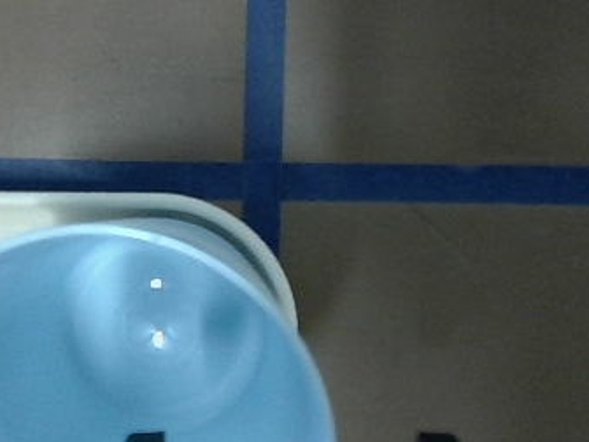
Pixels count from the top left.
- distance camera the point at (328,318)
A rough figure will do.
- The camera is separated from the point at (328,318) by 22 cm.
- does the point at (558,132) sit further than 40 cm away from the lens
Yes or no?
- No
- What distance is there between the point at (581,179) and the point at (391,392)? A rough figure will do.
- The direct distance between the point at (581,179) and the point at (391,392) works out to 7 cm.
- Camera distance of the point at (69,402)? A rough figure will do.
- Relative to the camera, the point at (69,402) sits at a depth of 20 cm.
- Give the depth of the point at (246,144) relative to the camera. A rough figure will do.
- Along the camera's viewing axis, the point at (246,144) is 21 cm out.
